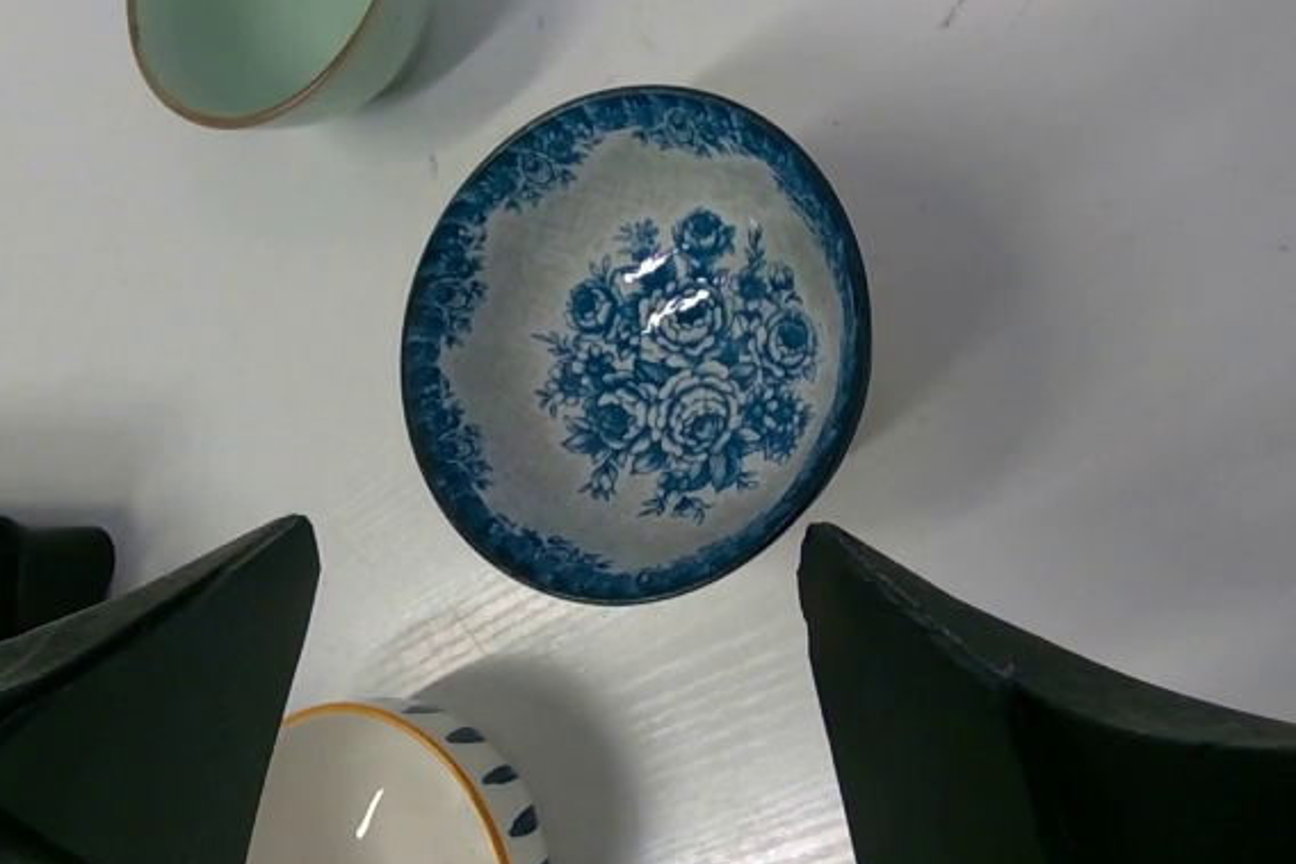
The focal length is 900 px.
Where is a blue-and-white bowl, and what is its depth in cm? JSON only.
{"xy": [640, 315], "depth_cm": 25.2}
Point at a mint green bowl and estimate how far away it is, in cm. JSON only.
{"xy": [279, 3], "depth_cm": 33.0}
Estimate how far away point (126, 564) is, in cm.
38.3
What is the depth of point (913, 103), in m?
0.258
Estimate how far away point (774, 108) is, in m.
0.276
